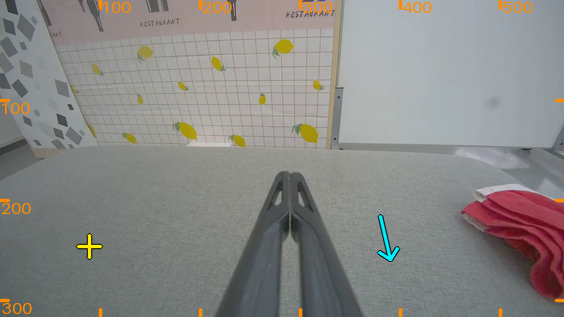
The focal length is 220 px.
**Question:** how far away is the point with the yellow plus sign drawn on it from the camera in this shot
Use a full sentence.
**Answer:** Measured from the camera, the point with the yellow plus sign drawn on it is 25.5 cm away.

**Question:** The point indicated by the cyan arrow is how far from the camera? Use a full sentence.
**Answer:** The distance between the lens and the point indicated by the cyan arrow is 22.8 cm.

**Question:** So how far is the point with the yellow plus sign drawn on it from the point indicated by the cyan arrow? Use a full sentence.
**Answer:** Going straight from the point with the yellow plus sign drawn on it to the point indicated by the cyan arrow covers 34.9 cm.

